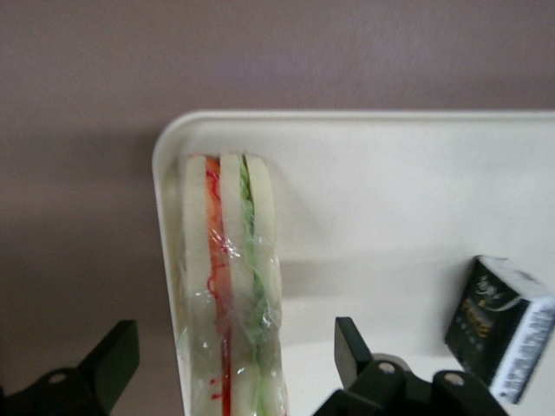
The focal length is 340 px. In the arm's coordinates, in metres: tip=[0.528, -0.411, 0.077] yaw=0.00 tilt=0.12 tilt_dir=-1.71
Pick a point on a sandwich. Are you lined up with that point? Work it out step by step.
Sandwich: at (229, 260)
Going straight down, the gripper lands at: (256, 310)
Error right in the image ≈ -0.014 m
Error up in the image ≈ 0.024 m
Image right, in the arm's axes = (cos(yaw), sin(yaw)) = (cos(0.00), sin(0.00)) = (1.000, 0.000)
Image up, in the arm's axes = (-sin(yaw), cos(yaw)) = (0.000, 1.000)
Move = error right × image right + error up × image up = -0.014 × (1.000, 0.000) + 0.024 × (0.000, 1.000) = (-0.014, 0.024) m
Target = tip + move = (0.528, -0.411) + (-0.014, 0.024) = (0.514, -0.387) m
Length of the move = √((-0.014)² + 0.024²) = 0.028 m
Lined up (within 0.02 m)? 0.028 ≥ 0.02, so no
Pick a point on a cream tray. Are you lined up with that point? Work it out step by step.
Cream tray: at (390, 191)
Going straight down, the gripper lands at: (256, 310)
Error right in the image ≈ 0.084 m
Error up in the image ≈ 0.047 m
Image right, in the arm's axes = (cos(yaw), sin(yaw)) = (cos(0.00), sin(0.00)) = (1.000, 0.000)
Image up, in the arm's axes = (-sin(yaw), cos(yaw)) = (0.000, 1.000)
Move = error right × image right + error up × image up = 0.084 × (1.000, 0.000) + 0.047 × (0.000, 1.000) = (0.084, 0.047) m
Target = tip + move = (0.528, -0.411) + (0.084, 0.047) = (0.612, -0.364) m
Length of the move = √(0.084² + 0.047²) = 0.096 m
Lined up (within 0.02 m)? 0.096 ≥ 0.02, so no
